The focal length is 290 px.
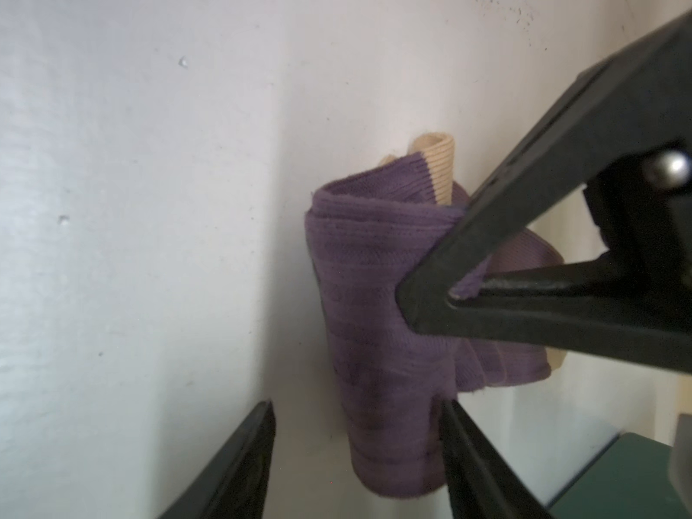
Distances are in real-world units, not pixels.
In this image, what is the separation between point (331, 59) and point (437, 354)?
0.356ft

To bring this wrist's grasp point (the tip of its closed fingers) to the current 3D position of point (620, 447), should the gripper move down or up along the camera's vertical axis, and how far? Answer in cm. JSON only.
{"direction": "down", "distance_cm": 11.3}

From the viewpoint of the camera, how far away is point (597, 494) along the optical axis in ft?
0.71

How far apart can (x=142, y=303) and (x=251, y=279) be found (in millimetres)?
31

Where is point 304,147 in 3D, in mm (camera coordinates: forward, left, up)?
(108, 15, 39)

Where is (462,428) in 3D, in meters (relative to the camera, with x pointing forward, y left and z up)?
(0.080, -0.032, -0.043)

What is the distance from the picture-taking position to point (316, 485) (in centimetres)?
11.9

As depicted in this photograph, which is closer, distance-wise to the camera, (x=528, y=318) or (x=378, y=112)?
(x=528, y=318)

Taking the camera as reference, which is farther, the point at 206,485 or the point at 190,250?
the point at 190,250

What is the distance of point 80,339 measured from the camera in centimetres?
8.2

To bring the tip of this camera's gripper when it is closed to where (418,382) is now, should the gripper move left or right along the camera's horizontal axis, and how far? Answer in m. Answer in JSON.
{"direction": "right", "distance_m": 0.022}

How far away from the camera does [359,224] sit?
0.09 meters

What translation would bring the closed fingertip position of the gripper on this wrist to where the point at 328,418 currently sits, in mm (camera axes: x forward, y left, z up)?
(25, 9, -12)

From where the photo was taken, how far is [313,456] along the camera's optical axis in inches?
4.65

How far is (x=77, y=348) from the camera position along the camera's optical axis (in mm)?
82

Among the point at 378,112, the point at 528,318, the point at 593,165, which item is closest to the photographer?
the point at 593,165

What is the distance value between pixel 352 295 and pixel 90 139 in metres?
0.08

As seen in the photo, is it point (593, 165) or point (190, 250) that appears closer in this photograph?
point (593, 165)

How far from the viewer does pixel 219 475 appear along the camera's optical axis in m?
0.07

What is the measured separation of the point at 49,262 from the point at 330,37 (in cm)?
11.1

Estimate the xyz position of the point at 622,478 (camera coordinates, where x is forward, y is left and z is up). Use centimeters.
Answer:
(22.5, -21.9, -16.3)

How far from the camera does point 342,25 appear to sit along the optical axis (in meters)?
0.11

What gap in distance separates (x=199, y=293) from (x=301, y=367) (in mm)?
45

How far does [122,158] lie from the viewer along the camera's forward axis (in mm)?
83

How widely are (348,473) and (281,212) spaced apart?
0.351ft

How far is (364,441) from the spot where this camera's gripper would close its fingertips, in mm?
13

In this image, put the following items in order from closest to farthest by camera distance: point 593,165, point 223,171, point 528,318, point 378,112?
point 593,165
point 528,318
point 223,171
point 378,112
